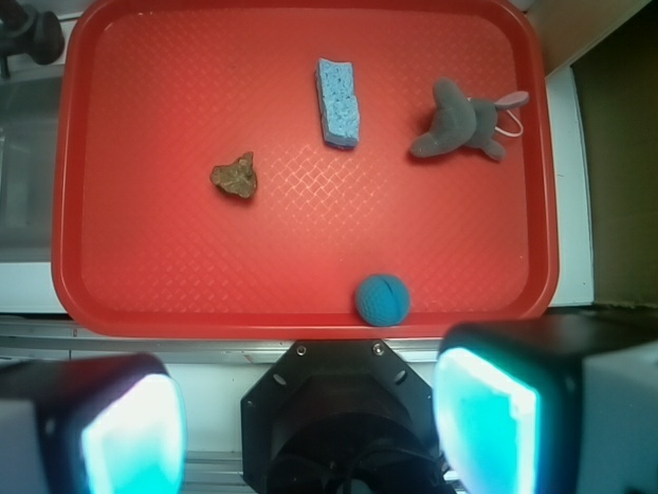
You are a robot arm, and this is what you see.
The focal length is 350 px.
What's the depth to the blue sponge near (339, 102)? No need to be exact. 27 centimetres.
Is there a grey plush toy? Yes, there is a grey plush toy.
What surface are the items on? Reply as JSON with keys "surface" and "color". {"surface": "plastic tray", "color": "red"}
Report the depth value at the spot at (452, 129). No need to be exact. 26 centimetres.
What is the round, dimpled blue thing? A small ball
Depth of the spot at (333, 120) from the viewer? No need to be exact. 27 centimetres.
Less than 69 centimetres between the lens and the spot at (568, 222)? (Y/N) Y.
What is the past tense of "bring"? Brought
